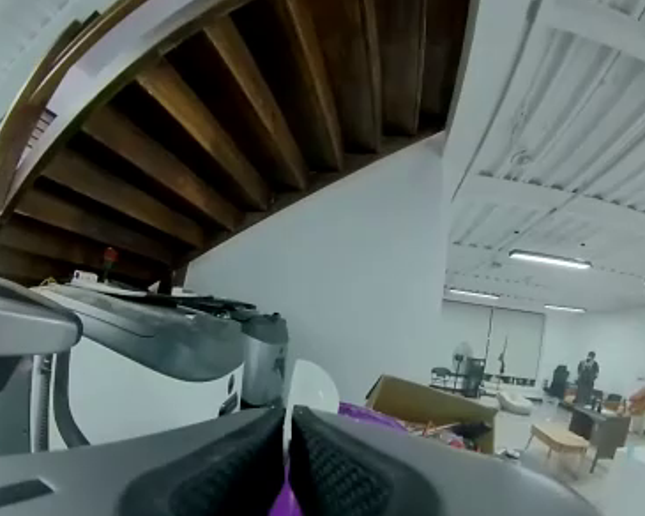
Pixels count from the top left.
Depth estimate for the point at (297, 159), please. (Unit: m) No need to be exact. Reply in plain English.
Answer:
The depth is 1.57 metres.
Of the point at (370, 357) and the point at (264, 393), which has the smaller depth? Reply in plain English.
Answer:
It's the point at (264, 393).
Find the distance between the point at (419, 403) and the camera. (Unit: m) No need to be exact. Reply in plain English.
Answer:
1.05 metres, roughly.
